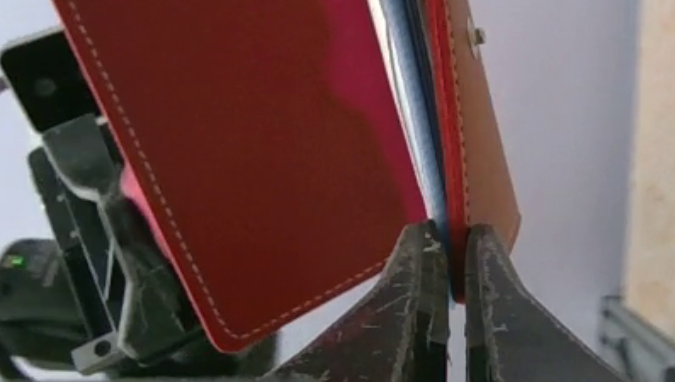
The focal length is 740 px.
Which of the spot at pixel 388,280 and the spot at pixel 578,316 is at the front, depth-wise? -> the spot at pixel 388,280
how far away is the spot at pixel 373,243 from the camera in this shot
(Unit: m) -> roughly 0.203 m
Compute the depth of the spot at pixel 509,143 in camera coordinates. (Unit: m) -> roughly 0.773 m
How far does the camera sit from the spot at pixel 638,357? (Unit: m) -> roughly 0.643 m
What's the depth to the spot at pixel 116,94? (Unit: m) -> roughly 0.189 m
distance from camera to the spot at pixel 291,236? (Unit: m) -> roughly 0.201 m
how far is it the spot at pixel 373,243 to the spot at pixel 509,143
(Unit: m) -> roughly 0.600 m
